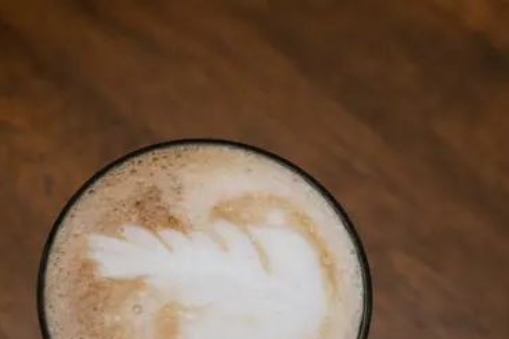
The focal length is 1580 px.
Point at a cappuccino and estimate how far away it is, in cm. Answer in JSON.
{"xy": [202, 295], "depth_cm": 40.5}
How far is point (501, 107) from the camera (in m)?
0.501
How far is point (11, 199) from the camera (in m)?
0.474
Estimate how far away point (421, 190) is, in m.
0.485
